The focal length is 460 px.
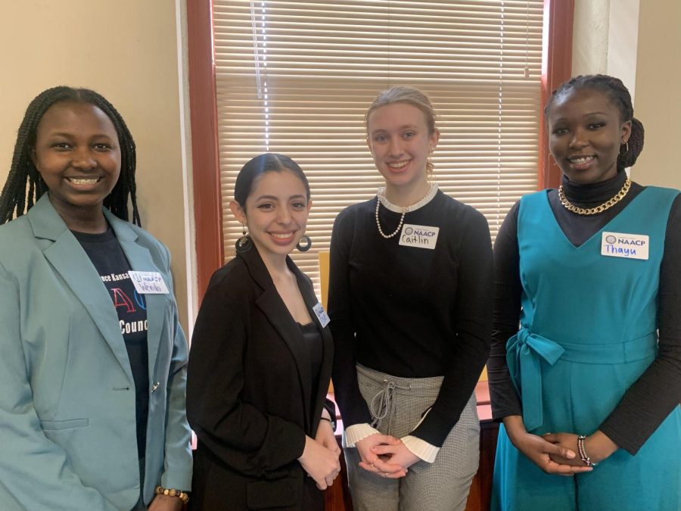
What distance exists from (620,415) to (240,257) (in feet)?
3.53

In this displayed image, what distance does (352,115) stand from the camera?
1.94 m

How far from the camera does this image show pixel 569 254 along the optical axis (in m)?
1.30

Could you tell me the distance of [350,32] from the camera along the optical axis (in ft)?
6.22

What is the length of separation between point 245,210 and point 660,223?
111cm

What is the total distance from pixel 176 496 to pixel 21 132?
0.99 meters

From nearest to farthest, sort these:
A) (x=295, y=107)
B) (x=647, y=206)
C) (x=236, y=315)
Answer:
1. (x=236, y=315)
2. (x=647, y=206)
3. (x=295, y=107)

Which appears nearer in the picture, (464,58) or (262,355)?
(262,355)

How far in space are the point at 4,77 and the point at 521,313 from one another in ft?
5.75

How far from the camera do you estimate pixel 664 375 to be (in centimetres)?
122

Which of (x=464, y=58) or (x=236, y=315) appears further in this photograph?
(x=464, y=58)

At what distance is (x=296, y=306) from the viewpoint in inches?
48.6

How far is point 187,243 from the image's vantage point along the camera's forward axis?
1.69 metres

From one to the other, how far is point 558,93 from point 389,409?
1.03 metres

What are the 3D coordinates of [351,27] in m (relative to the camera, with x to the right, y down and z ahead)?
(0.04, -0.93, 1.89)

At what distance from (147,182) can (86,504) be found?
0.97 metres

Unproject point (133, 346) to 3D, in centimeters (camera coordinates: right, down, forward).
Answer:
(-52, 23, 116)

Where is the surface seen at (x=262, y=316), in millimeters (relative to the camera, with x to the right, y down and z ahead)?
(-187, 148, 1122)

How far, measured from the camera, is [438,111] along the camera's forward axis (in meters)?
2.01

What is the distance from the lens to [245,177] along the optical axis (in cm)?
120

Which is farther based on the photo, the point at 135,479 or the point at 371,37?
the point at 371,37

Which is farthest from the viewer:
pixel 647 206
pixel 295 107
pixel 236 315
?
pixel 295 107

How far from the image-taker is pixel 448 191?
205 centimetres
